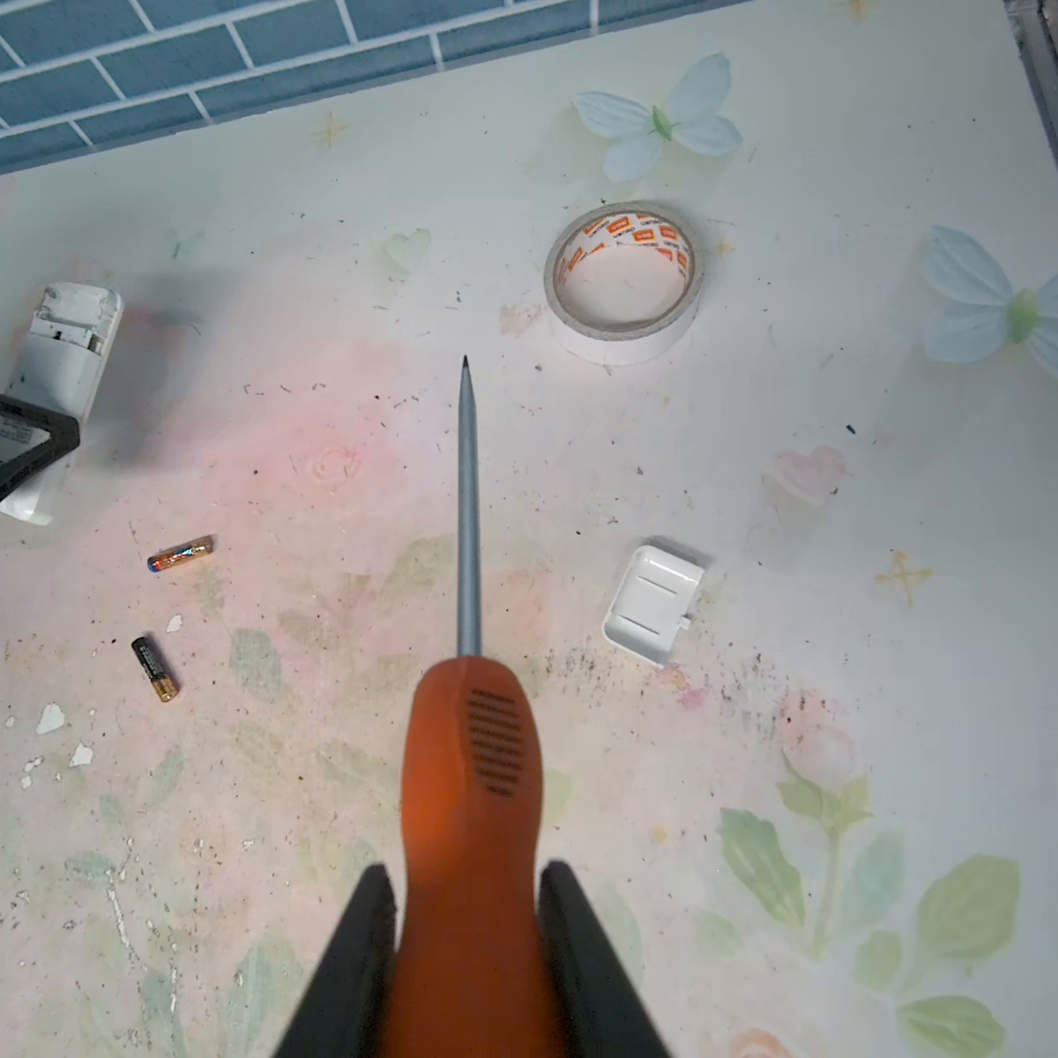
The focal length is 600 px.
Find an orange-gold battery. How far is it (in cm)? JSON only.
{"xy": [165, 560], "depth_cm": 39.4}
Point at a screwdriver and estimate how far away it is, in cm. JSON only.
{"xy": [471, 1001], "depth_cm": 6.5}
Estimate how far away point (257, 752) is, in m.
0.354
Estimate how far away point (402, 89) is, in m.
0.471
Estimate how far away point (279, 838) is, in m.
0.338
